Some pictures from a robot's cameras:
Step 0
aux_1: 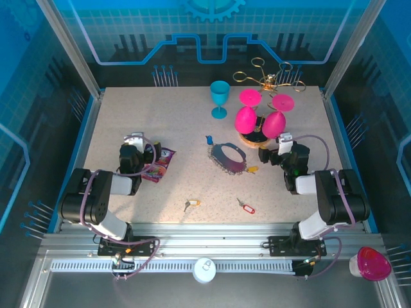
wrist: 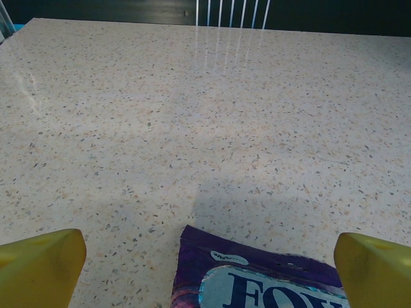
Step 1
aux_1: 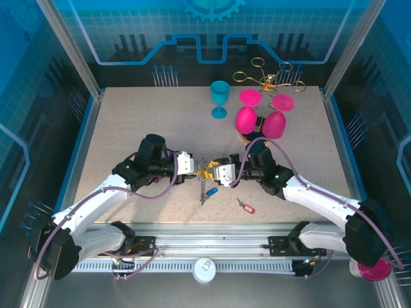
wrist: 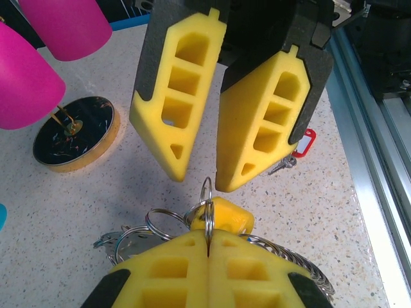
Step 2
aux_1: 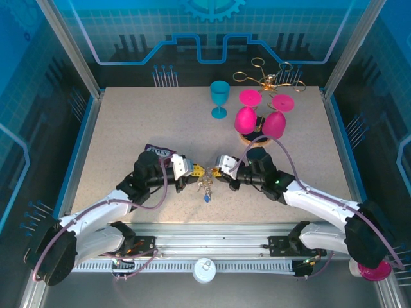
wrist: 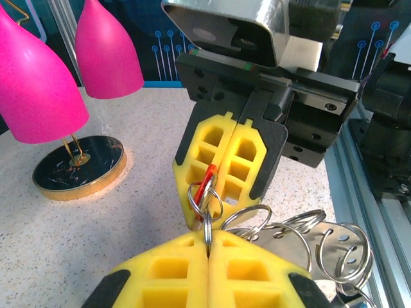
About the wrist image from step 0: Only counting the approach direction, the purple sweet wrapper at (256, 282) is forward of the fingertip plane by 1.7 cm.
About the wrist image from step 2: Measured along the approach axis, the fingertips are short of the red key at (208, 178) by 3.6 cm.
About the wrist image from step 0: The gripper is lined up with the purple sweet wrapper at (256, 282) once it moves 2.5 cm to the right and 4.5 cm down.
